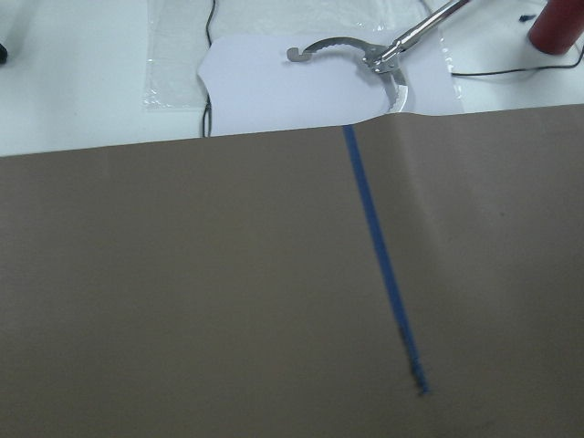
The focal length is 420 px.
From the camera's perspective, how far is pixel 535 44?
60.9cm

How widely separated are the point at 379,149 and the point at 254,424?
26.9 centimetres

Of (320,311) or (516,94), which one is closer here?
(320,311)

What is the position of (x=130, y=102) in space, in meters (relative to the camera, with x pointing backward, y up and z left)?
(-0.523, 0.147, 0.199)

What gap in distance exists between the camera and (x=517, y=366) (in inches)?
13.44

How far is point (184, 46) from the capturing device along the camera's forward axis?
562 millimetres

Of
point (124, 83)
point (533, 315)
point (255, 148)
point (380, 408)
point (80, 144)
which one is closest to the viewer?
point (380, 408)

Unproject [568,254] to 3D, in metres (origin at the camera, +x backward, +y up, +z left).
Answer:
(-0.384, -0.030, -0.250)

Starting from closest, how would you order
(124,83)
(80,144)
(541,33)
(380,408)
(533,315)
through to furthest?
(380,408) < (533,315) < (80,144) < (124,83) < (541,33)

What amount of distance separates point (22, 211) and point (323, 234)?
0.271 metres

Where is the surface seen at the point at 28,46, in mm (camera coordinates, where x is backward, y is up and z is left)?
(-553, 230, 346)

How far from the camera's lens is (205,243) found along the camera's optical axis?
14.57 inches

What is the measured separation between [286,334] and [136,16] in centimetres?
48.9

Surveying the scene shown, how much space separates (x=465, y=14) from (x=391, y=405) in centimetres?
57.3

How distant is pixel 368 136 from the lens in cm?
42.4

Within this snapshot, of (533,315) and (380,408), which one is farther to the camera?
(533,315)

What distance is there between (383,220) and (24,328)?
31.2cm

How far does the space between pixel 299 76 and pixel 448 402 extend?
41.5 cm

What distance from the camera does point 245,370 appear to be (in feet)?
1.079

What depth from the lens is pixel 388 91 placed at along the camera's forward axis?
54.5 centimetres

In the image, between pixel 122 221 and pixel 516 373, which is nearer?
pixel 516 373

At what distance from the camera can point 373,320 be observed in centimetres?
34.7

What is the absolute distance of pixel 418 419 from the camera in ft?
1.056
